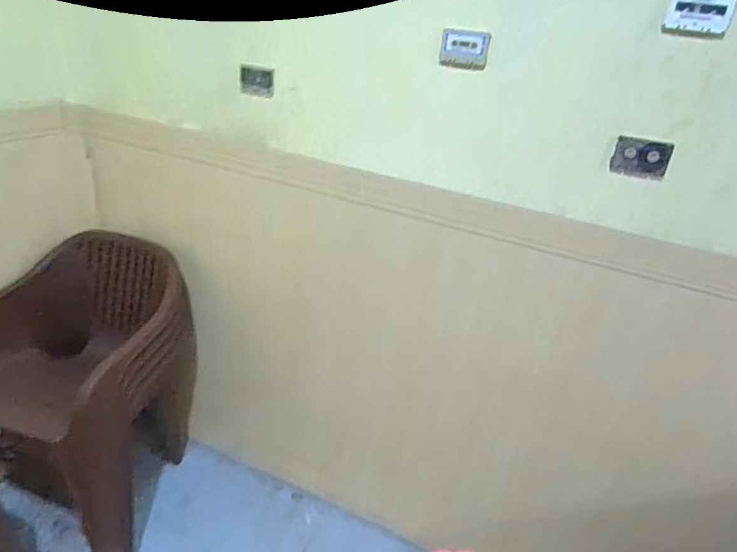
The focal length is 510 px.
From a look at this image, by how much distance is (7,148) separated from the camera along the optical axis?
1.568 m

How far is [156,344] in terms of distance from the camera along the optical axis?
1.427 metres

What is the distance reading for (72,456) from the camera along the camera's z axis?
1.293 m

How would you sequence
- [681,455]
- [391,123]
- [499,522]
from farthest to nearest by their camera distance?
[499,522] → [681,455] → [391,123]

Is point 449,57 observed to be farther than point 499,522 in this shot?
No

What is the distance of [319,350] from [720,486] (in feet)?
3.864

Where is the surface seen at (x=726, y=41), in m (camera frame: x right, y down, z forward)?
(0.642, -0.420, 0.917)

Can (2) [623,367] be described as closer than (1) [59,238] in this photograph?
Yes

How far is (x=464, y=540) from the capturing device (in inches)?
65.29

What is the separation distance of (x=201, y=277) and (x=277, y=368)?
16.16 inches

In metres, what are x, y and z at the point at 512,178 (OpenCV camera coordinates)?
(0.334, -0.227, 1.183)

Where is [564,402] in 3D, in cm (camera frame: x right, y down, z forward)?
(55.2, 35.6, 142.8)

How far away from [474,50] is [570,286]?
588mm

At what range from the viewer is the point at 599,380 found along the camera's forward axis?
138.0 cm

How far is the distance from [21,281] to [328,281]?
3.146ft

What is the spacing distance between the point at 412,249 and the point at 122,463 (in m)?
0.980

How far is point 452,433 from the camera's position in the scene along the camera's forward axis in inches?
62.24

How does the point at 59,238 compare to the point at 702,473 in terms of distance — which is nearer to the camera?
the point at 702,473

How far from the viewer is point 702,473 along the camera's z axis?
1.332 metres

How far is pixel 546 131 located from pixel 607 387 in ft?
2.386

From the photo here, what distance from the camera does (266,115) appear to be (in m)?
1.352

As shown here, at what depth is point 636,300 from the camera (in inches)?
47.46

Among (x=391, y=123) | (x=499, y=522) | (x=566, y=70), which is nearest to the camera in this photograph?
(x=566, y=70)
